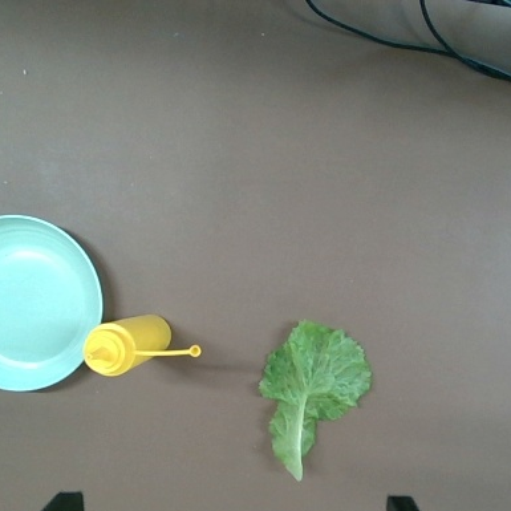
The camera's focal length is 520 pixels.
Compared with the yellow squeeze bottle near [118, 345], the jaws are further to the right in the image.
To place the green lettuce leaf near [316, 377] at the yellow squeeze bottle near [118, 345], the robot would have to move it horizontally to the left in the image.
